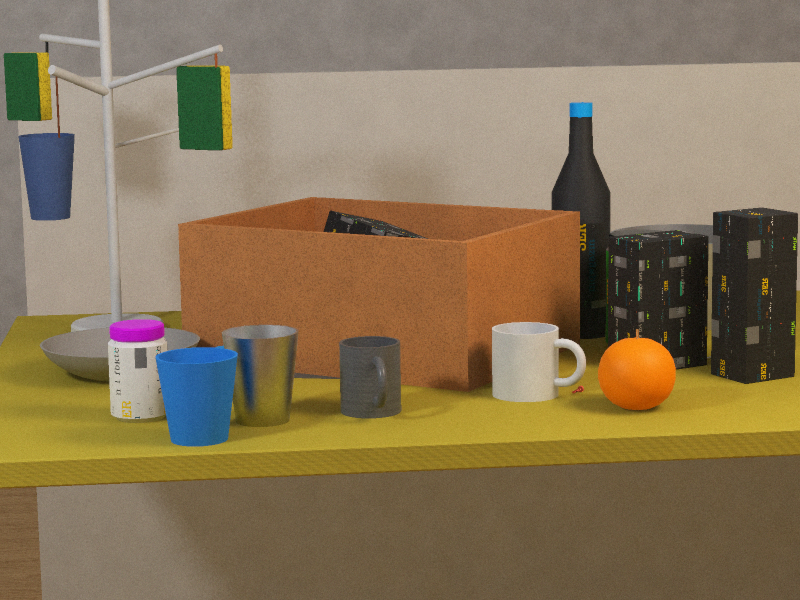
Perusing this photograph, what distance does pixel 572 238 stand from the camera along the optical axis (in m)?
2.319

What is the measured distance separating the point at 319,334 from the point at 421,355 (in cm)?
13.9

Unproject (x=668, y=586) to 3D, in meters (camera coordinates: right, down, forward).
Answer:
(0.442, 0.472, 3.067)

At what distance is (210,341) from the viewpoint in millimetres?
2280

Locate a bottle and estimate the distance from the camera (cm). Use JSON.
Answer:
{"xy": [593, 209], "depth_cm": 237.6}

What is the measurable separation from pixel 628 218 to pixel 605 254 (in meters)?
0.570

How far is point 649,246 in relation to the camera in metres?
2.165

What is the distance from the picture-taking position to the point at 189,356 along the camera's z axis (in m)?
1.936

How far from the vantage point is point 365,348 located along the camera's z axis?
1980mm

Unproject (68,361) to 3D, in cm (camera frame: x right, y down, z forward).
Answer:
(-38.3, 7.1, 215.3)

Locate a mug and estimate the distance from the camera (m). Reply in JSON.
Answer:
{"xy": [530, 362], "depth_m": 2.049}

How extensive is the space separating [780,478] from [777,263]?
1.007 metres

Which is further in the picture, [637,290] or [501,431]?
[637,290]

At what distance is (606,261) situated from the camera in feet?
7.648

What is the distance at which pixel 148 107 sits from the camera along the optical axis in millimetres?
2849

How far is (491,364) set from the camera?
2.152 metres

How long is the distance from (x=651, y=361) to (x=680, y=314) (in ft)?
0.788

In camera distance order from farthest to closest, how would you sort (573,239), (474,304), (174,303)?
1. (174,303)
2. (573,239)
3. (474,304)

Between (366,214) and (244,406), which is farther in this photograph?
(366,214)
